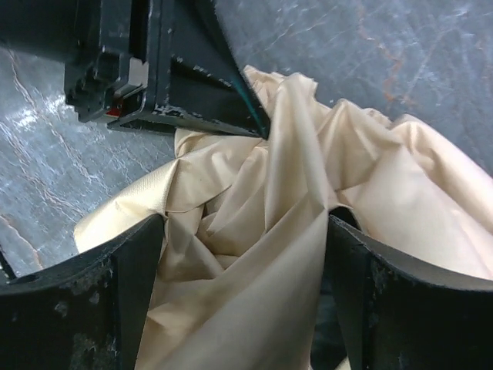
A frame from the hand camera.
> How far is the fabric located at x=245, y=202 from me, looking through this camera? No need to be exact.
17 cm
